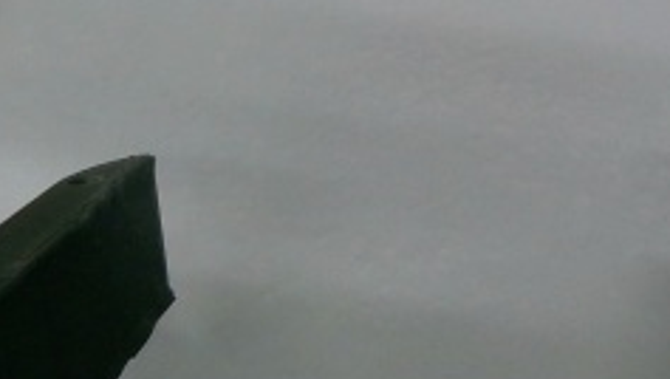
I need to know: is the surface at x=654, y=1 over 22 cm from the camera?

no

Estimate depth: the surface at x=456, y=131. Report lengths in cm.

12 cm

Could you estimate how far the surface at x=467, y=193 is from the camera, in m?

0.12 m

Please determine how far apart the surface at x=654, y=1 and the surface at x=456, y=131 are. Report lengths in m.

0.06 m

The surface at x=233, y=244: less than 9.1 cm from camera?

no

